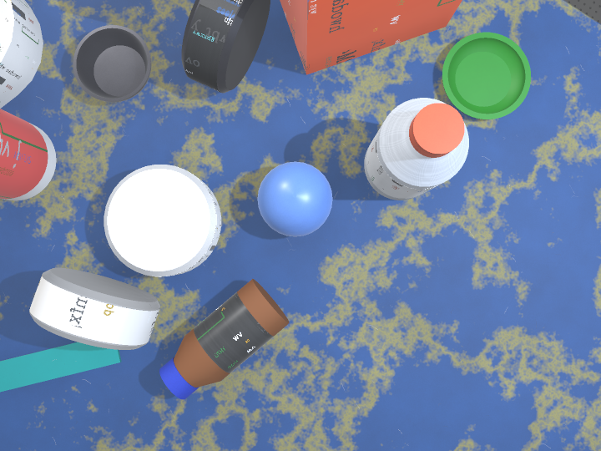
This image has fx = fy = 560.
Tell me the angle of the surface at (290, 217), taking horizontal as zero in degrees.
35

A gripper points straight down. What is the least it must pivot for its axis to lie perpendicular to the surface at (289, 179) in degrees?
26

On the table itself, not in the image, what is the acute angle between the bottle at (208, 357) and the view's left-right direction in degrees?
40

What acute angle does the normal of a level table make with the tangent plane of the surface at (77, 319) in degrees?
86

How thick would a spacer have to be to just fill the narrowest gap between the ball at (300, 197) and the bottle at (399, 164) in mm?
33

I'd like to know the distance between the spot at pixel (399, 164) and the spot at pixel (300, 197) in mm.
77

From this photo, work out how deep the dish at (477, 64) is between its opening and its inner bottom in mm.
9

